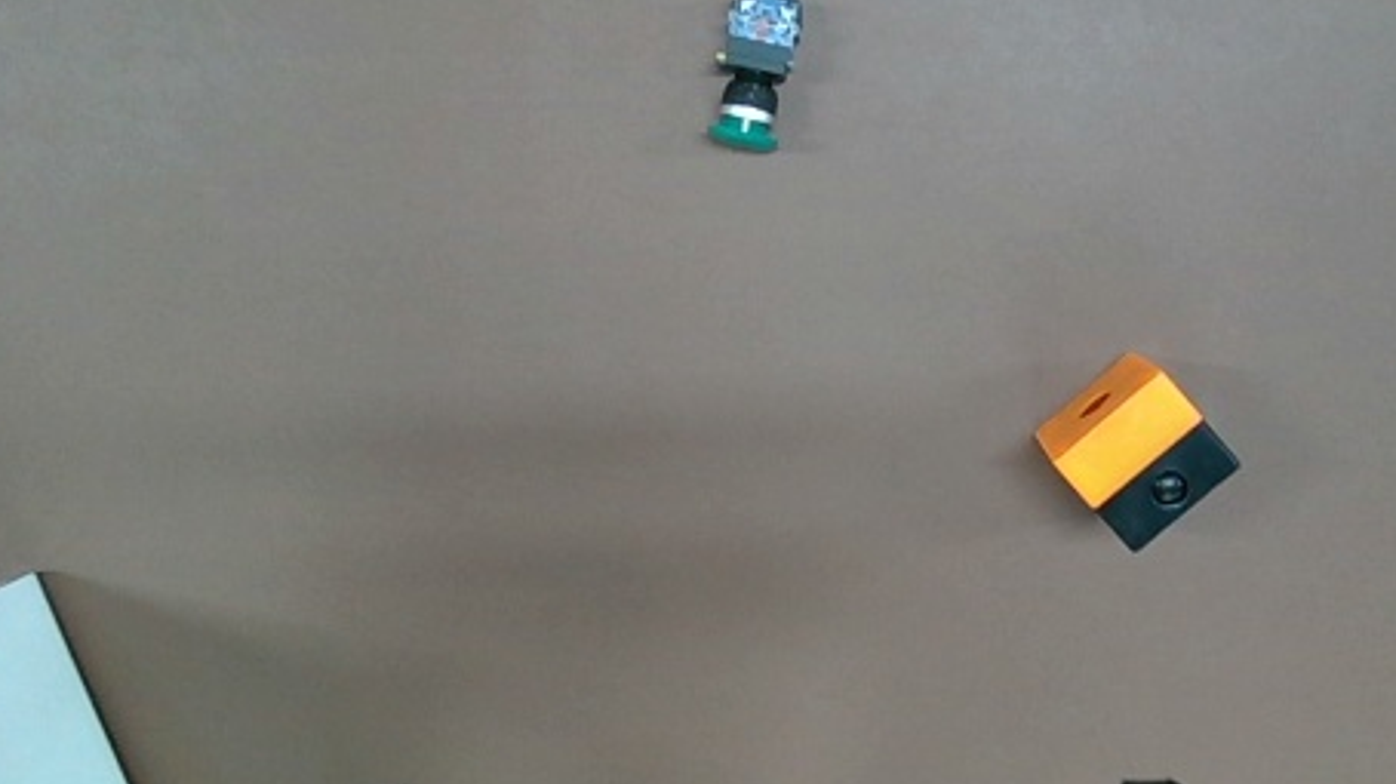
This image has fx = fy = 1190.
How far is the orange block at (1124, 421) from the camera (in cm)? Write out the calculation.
Actual size ≈ 7.2 cm
Edges: (1061, 474), (1172, 381)
Size in pixels = √((1172 - 1061)² + (474 - 381)²) = 145 px
Distance from the camera = focal length · actual size / size in pixels = 1190 · 7.2 / 145 = 59.1 cm
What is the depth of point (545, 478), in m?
0.682
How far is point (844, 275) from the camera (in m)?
0.661
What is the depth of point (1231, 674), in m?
0.693
